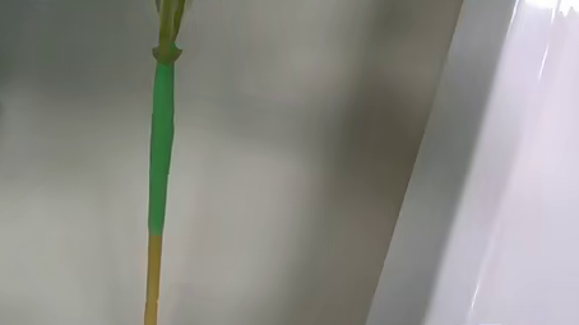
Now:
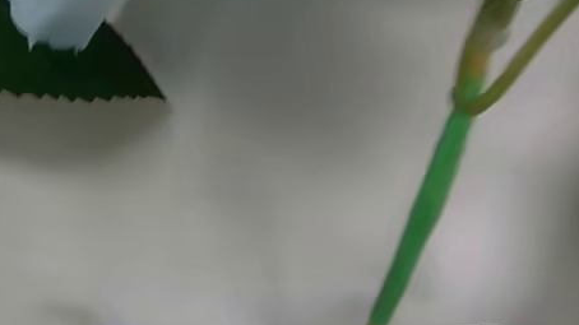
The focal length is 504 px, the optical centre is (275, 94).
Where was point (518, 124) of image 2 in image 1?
[278, 71]
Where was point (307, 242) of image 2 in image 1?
[129, 191]
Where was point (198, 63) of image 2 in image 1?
[13, 65]
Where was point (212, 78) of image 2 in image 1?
[27, 75]
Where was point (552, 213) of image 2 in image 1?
[319, 136]
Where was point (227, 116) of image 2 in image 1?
[45, 103]
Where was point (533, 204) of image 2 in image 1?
[303, 131]
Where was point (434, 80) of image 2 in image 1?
[205, 49]
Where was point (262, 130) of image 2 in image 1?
[75, 110]
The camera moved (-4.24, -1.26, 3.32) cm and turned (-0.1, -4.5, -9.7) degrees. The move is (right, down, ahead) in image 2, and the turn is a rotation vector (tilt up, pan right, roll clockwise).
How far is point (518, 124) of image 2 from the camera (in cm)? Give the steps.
Same point in image 1: (278, 71)
Lens distortion: small
Without the rotation = (278, 71) rotated by (0.1, 4.5, 9.7) degrees = (321, 74)
Parallax in x = 321 - 518 = -197 px
Pixels from centre = 321 - 275 = 46 px
Depth = (focal length * move right - pixels from centre * move ahead) / parallax = (504 * (-4.24) - 46 * 3.32) / (-197) = (-2136.96 - 152.72) / (-197) = -2289.68 / (-197) = 11.6 cm
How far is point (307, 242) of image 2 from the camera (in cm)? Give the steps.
Same point in image 1: (129, 191)
Lens distortion: small
Without the rotation = (129, 191) rotated by (0.1, 4.5, 9.7) degrees = (157, 166)
Parallax in x = 157 - 307 = -150 px
Pixels from centre = 157 - 275 = -118 px
Depth = (focal length * move right - pixels from centre * move ahead) / parallax = (504 * (-4.24) - (-118) * 3.32) / (-150) = (-2136.96 - (-391.76)) / (-150) = -1745.2 / (-150) = 11.6 cm
